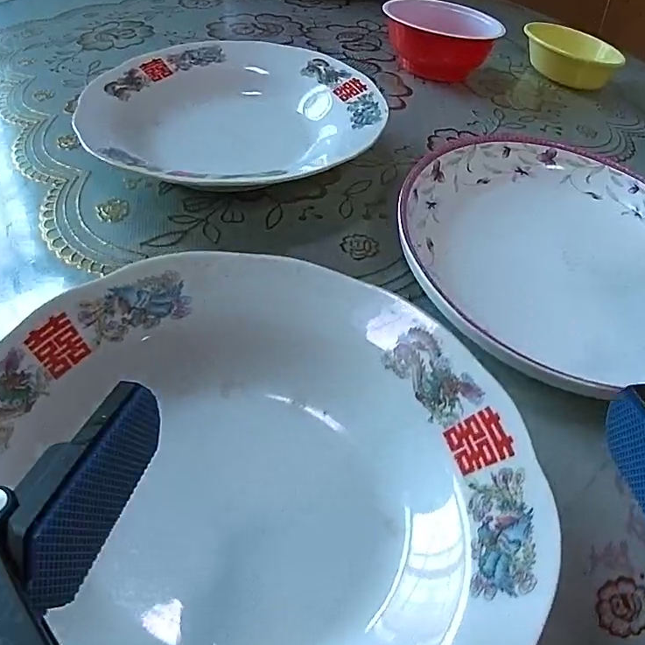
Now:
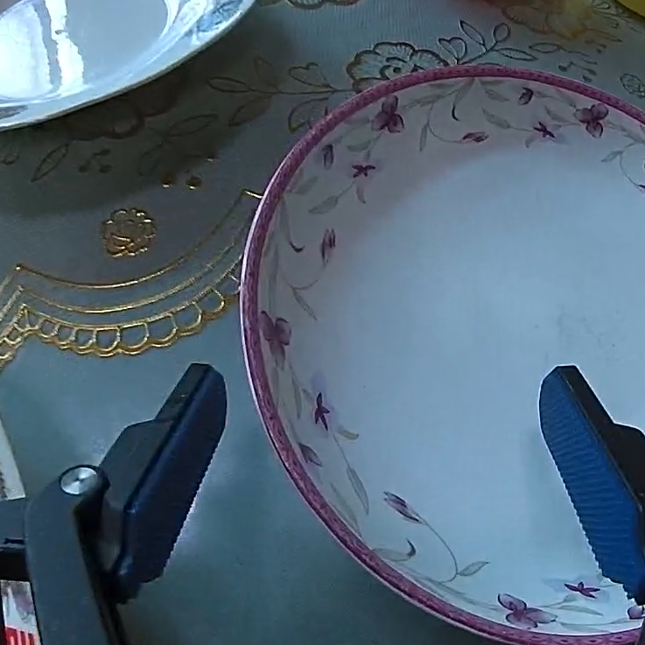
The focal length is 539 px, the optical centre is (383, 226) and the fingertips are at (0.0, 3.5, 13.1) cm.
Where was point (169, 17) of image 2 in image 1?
[312, 121]
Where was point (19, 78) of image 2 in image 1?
[219, 163]
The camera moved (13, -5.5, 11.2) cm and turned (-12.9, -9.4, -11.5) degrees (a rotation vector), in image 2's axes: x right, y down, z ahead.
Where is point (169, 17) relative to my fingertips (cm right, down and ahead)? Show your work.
In image 1: (312, 121)
Lens distortion: too large to triangulate
Depth by eye ≈ 23.0 cm
Right of the camera ≈ -10.3 cm
Down from the camera ≈ -10.0 cm
Offset = (right, down, depth) − fingertips = (-10.3, -10.0, 23.0) − (0.0, 3.5, 13.1) = (-10.3, -13.5, 9.9) cm
Would closing now pinch that exact spot? no
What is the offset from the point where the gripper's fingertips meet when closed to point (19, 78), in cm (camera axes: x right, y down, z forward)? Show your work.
In image 1: (219, 163)
Lens distortion: too large to triangulate
Depth by eye ≈ 19.9 cm
Right of the camera ≈ -16.7 cm
Down from the camera ≈ -6.8 cm
Offset = (right, down, depth) − fingertips = (-16.7, -6.8, 19.9) − (0.0, 3.5, 13.1) = (-16.7, -10.3, 6.8) cm
Would closing now pinch that exact spot? no
